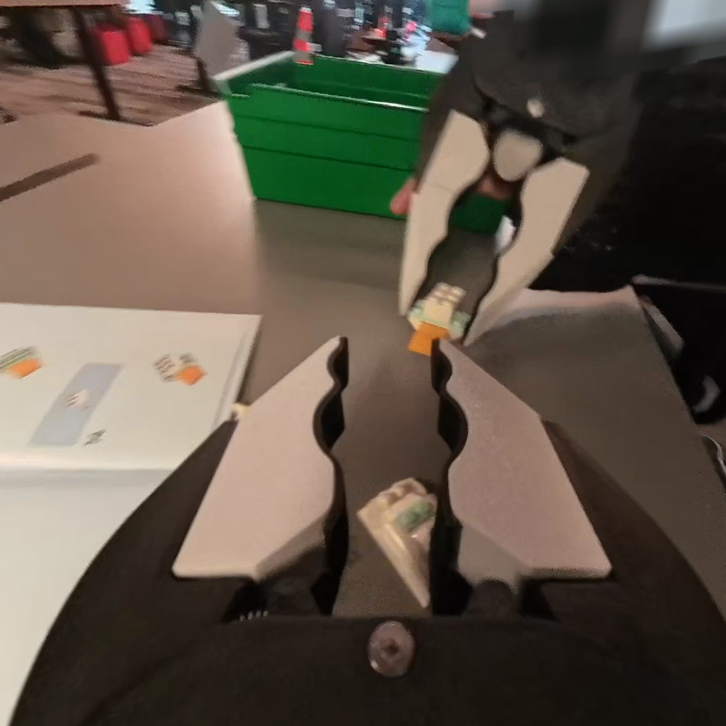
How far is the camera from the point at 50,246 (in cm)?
34.3

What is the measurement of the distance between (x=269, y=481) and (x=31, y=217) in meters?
0.428

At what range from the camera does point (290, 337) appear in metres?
0.272

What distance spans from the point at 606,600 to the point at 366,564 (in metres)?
0.125

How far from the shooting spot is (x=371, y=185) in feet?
1.303

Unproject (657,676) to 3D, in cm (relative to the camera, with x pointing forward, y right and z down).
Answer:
(4.6, 3.9, 4.1)

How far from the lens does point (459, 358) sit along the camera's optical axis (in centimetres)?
11.7

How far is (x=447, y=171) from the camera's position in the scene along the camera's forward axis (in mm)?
200

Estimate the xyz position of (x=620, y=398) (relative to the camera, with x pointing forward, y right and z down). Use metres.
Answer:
(0.240, 0.169, 0.024)

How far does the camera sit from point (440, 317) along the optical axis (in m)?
0.215

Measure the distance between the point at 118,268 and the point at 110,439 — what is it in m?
0.176

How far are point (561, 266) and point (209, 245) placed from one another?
297 millimetres

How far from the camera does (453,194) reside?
20.1cm

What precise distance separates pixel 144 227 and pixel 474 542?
40.5 centimetres

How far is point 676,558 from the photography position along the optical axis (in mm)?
59

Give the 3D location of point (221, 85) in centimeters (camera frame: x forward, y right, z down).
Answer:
(36.1, -11.8, -23.7)

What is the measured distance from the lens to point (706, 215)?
261 millimetres

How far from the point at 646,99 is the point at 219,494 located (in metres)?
0.335
